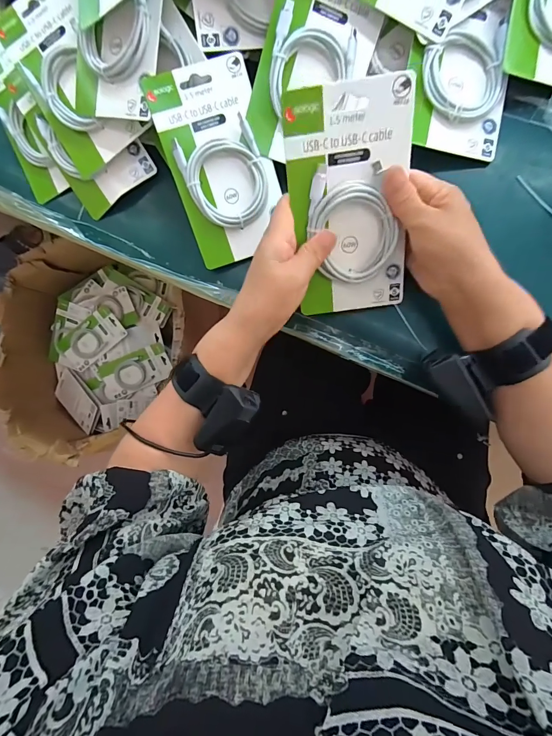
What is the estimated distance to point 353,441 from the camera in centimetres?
44.8

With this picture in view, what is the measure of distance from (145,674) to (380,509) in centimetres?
19.4

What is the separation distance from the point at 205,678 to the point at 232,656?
1.6cm

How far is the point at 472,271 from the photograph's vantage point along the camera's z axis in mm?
271

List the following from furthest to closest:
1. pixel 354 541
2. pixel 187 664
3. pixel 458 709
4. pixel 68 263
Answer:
1. pixel 68 263
2. pixel 354 541
3. pixel 187 664
4. pixel 458 709

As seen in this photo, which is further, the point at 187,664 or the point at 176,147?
the point at 176,147

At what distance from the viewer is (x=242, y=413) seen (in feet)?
0.967

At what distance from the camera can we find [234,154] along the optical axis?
0.361 metres

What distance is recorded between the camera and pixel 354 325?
1.234ft

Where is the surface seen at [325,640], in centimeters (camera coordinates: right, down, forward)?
(2.8, 15.2, 19.7)

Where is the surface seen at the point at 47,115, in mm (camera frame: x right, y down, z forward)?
(-255, -281, 395)

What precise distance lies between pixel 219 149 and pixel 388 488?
14.24 inches

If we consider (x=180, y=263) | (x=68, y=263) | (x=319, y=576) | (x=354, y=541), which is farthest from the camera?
(x=68, y=263)

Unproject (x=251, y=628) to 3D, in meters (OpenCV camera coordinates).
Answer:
(-0.014, 0.144, 0.196)

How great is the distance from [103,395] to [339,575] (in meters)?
0.910

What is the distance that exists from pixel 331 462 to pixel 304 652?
23.2 centimetres

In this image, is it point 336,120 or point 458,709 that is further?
point 336,120

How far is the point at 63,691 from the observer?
170 mm

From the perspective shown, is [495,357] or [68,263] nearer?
[495,357]

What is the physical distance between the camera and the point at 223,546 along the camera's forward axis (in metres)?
0.245

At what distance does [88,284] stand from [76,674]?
992mm

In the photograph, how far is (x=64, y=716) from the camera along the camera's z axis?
0.544 feet

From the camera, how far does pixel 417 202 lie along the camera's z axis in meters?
0.284
